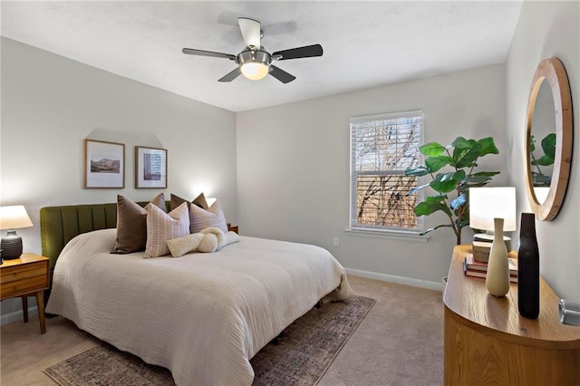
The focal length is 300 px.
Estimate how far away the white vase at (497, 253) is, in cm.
126.3
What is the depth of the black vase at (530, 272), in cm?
107.0
